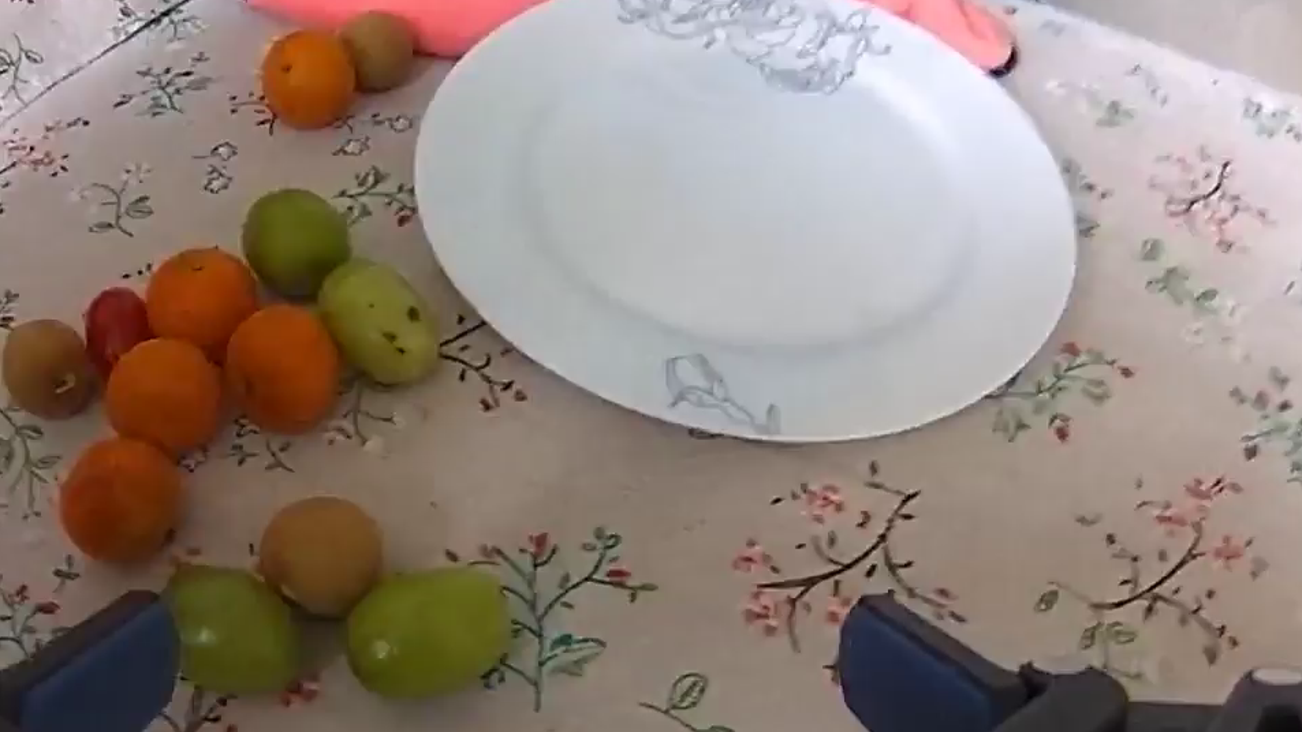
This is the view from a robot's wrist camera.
Query: If x-coordinates increased from the right edge toward the left edge, would the round orange located at 283,361 have a higher x-coordinate than the brown fruit located at 47,373?
Result: no
Query: Would nudging the brown fruit located at 47,373 leftward in the camera's view give it more room from the round orange located at 283,361?
Result: yes
